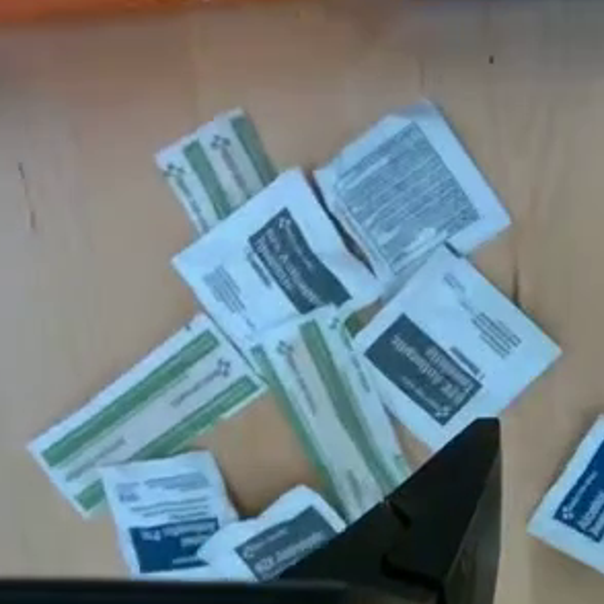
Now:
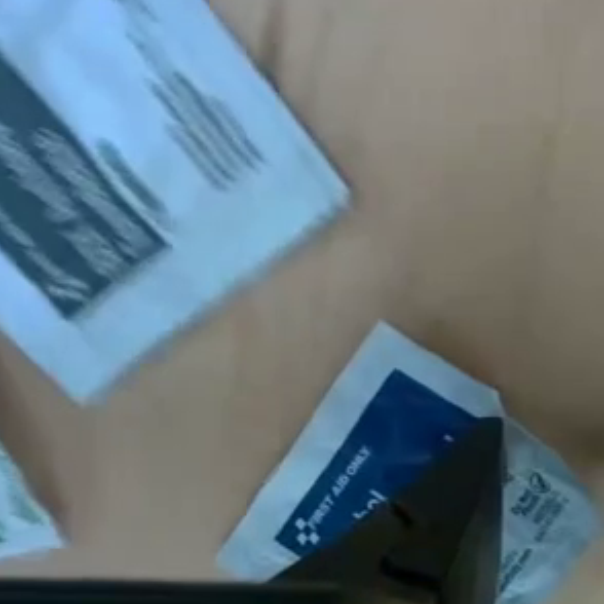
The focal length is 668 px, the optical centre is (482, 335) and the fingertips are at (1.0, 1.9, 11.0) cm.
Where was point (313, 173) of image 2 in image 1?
[543, 344]
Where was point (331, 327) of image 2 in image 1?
[561, 413]
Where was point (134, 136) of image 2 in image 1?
[465, 342]
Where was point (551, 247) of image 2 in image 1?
out of view
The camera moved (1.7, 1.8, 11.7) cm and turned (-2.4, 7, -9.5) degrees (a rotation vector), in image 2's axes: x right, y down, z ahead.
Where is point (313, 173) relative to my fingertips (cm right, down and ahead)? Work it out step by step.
Match in image 1: (543, 344)
Lens distortion: small
Corrected for the turn = (543, 344) rotated by (2.4, -7, 9.5) degrees = (462, 319)
Parallax in x = 462 − 313 = 149 px
Pixels from centre = 462 − 482 = -20 px
Depth = (focal length × move right − pixels from centre × move ahead) ÷ parallax = (668 × 1.7 − (-20) × 11.7) ÷ 149 = (1135.6 − (-234)) ÷ 149 = 1369.6 ÷ 149 = 9.2 cm
Right of the camera = (x − centre x) × depth ÷ focal length = (313 − 482) × 9.2 ÷ 668 = -2.3 cm
Down from the camera = (y − centre y) × depth ÷ focal length = (173 − 335) × 9.2 ÷ 668 = -2.2 cm
Offset = (right, down, depth) − fingertips = (-2.3, -2.2, 9.2) − (1.0, 1.9, 11.0) = (-3.3, -4.1, -1.8) cm
Between the fingers? no
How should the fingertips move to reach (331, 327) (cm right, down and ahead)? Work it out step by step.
Match in image 1: (561, 413)
Lens distortion: small
Corrected for the turn = (561, 413) rotated by (2.4, -7, 9.5) degrees = (468, 390)
Parallax in x = 468 − 331 = 137 px
Pixels from centre = 468 − 482 = -14 px
Depth = (focal length × move right − pixels from centre × move ahead) ÷ parallax = (668 × 1.7 − (-14) × 11.7) ÷ 137 = (1135.6 − (-163.8)) ÷ 137 = 1299.4 ÷ 137 = 9.5 cm
Right of the camera = (x − centre x) × depth ÷ focal length = (331 − 482) × 9.5 ÷ 668 = -2.1 cm
Down from the camera = (y − centre y) × depth ÷ focal length = (327 − 335) × 9.5 ÷ 668 = -0.1 cm
Offset = (right, down, depth) − fingertips = (-2.1, -0.1, 9.5) − (1.0, 1.9, 11.0) = (-3.1, -2.0, -1.5) cm
Between the fingers? no
